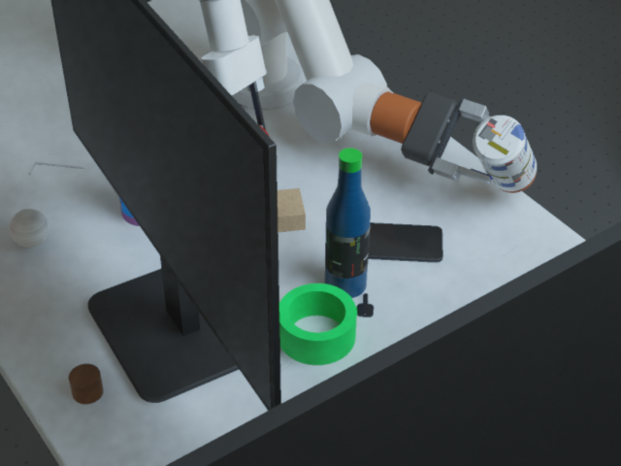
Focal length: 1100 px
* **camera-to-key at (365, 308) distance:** 5 feet
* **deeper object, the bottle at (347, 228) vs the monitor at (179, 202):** the bottle
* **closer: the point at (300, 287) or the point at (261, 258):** the point at (261, 258)
